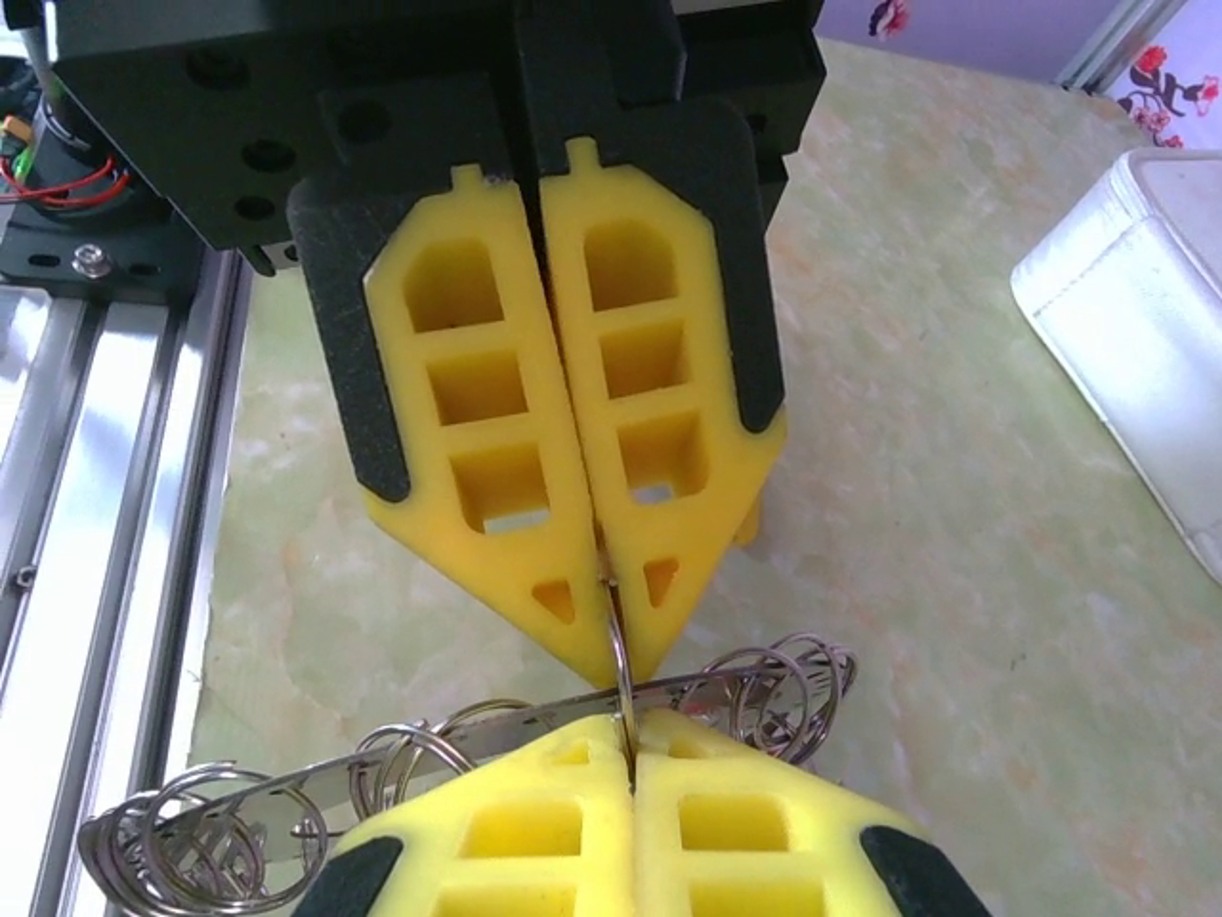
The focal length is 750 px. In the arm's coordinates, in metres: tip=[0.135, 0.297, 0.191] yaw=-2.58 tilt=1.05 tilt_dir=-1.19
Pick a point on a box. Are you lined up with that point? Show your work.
Box: at (1148, 287)
Spot straight below the gripper: (473, 876)
Gap right in the picture ≈ 0.328 m
Gap up in the picture ≈ 0.272 m
Picture right, in the arm's axes = (cos(yaw), sin(yaw)) = (cos(-2.58), sin(-2.58)) = (-0.846, -0.533)
Picture up, in the arm's axes = (-sin(yaw), cos(yaw)) = (0.533, -0.846)
Move = gap right × picture right + gap up × picture up = 0.328 × (-0.846, -0.533) + 0.272 × (0.533, -0.846) = (-0.133, -0.405) m
Target = tip + move = (0.135, 0.297) + (-0.133, -0.405) = (0.002, -0.108) m
Length of the move = √((-0.133)² + (-0.405)²) = 0.426 m
Lined up (within 0.02 m)? 0.426 ≥ 0.02, so no
